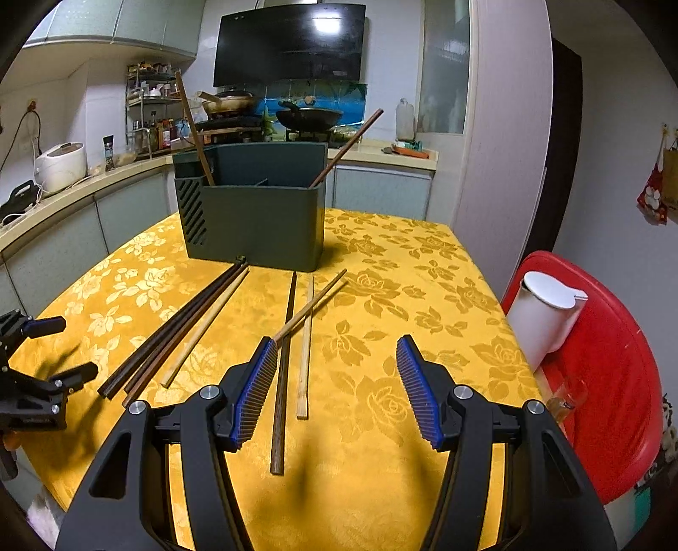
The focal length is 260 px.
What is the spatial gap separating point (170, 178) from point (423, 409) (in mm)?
1333

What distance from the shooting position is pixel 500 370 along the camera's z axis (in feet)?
0.702

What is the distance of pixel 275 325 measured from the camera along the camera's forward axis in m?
0.256

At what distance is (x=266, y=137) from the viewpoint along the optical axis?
1385 millimetres

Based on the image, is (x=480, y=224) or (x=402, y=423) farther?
(x=480, y=224)

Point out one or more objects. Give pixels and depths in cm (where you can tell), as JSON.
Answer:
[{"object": "dark green utensil holder", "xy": [254, 211], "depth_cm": 30.8}, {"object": "kitchen counter", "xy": [63, 199]}, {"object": "red chair", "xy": [602, 381]}, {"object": "white jug", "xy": [547, 317], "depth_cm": 37.6}, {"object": "rice cooker", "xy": [59, 165]}]

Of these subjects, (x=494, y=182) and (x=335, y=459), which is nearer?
(x=335, y=459)

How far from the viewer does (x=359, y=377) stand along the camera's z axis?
210 mm

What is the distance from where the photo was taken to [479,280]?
0.359 metres

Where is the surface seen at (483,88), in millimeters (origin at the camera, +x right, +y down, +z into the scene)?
(424, -551, 516)

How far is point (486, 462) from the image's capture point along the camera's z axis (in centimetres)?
4.5

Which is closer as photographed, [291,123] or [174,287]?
[174,287]

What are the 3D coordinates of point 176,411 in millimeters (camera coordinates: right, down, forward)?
(-54, 45, 67)

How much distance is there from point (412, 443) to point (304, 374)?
10.3 centimetres

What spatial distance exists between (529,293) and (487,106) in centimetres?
55.4

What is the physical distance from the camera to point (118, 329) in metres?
0.217

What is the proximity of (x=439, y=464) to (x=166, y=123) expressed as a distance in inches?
69.32

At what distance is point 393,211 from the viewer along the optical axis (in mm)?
1025
